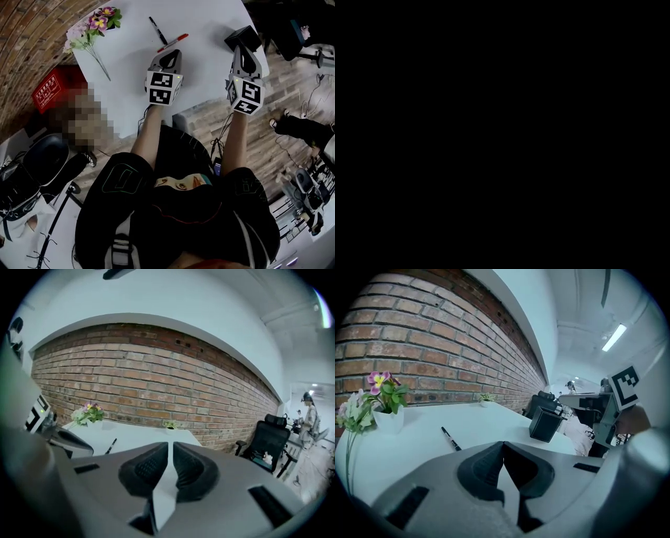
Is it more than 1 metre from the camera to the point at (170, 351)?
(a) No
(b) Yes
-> a
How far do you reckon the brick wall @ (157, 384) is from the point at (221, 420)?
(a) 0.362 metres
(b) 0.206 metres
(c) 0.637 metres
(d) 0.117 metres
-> c
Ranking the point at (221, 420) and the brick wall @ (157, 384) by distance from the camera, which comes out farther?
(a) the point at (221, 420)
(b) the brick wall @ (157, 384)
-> a
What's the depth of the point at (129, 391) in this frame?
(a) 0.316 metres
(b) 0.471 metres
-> b
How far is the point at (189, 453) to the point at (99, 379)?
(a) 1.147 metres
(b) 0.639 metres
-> b
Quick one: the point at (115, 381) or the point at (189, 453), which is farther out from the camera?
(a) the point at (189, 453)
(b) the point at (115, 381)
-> b
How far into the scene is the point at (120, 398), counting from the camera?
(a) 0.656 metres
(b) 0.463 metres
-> b
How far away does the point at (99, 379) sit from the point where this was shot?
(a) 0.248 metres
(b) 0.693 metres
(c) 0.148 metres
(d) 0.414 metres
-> d
